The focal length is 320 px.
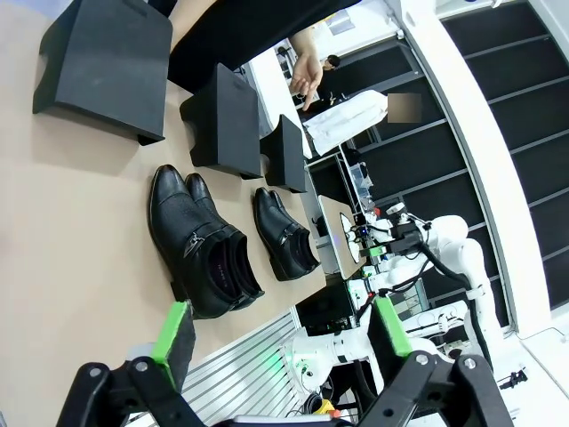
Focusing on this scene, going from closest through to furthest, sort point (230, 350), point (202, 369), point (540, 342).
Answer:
point (202, 369)
point (230, 350)
point (540, 342)

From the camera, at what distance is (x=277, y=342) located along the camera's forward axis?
40.48 inches

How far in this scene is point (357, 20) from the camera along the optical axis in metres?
3.963

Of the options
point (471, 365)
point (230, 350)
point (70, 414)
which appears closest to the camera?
point (70, 414)

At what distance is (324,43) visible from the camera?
4189 millimetres

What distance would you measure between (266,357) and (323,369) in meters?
0.242

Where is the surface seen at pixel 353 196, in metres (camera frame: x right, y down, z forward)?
(0.920, -0.295, 4.214)

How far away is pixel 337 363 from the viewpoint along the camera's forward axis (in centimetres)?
105.0

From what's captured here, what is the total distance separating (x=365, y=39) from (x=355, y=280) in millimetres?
3524

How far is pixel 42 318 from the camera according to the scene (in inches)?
10.84

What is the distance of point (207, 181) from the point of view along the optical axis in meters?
0.706

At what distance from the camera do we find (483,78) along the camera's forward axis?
3424 mm

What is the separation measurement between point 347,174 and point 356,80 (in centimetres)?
144.2

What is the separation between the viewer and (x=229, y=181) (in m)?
0.806

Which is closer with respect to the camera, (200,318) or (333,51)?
(200,318)

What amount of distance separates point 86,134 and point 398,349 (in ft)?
1.611

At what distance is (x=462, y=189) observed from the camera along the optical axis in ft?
13.263

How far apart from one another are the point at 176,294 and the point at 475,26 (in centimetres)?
487.9

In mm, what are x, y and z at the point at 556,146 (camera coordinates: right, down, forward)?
(3620, -958, 3111)

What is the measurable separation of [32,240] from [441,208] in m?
4.659

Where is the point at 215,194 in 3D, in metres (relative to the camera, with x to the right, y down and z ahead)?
(-0.157, -0.055, 0.725)

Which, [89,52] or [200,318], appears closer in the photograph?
[89,52]

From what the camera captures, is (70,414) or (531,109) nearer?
(70,414)
